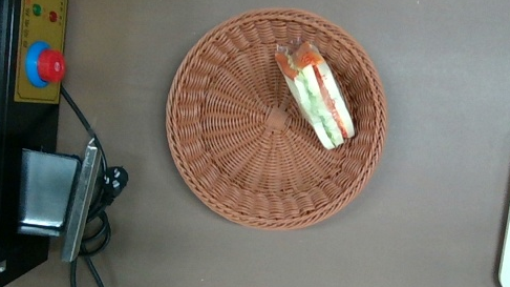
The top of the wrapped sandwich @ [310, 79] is thirteen centimetres above the table.
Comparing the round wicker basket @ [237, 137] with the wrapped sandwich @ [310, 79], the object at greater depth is the round wicker basket.
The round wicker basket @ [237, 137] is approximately twenty-nine centimetres in width.
